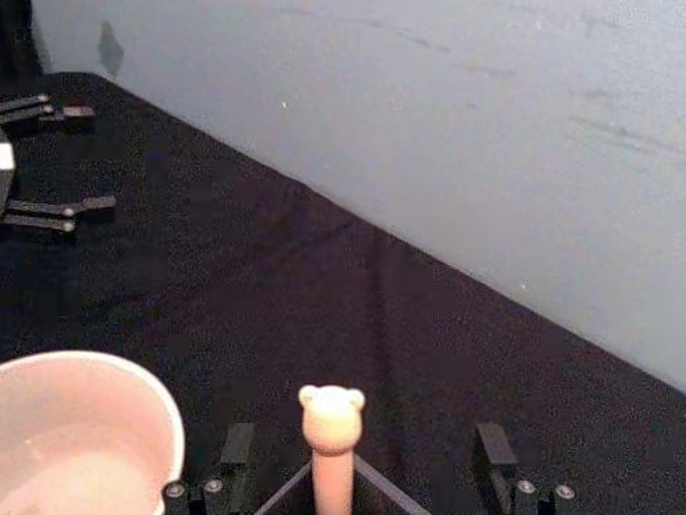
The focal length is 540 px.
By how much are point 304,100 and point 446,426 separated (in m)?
0.334

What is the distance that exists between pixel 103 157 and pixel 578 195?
1.585 ft

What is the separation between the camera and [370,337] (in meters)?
0.407

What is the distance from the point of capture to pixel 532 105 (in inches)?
15.06

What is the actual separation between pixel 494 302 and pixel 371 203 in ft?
0.507

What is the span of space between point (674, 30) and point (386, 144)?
0.231 meters

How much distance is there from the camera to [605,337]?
0.419m

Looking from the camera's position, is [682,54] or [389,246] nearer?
[682,54]

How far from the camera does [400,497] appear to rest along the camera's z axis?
0.179 m

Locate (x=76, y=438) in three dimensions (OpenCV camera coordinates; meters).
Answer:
(-0.149, 0.102, 0.298)

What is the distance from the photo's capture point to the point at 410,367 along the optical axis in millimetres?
387

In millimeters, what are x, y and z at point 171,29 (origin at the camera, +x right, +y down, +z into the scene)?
(-196, -261, 619)

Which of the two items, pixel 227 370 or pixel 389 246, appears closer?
pixel 227 370

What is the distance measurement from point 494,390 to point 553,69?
8.74 inches

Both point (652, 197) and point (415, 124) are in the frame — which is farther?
point (415, 124)

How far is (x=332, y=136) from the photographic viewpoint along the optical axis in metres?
0.524

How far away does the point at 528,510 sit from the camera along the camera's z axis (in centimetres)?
12.9

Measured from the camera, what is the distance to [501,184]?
42.5cm

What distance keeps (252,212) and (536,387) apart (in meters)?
0.300

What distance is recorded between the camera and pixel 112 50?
0.726 metres

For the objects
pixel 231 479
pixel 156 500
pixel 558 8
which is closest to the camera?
pixel 231 479

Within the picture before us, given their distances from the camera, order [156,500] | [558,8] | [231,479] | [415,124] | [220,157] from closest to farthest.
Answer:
1. [231,479]
2. [156,500]
3. [558,8]
4. [415,124]
5. [220,157]

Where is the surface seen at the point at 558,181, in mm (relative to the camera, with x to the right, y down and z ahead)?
(156, -55, 393)
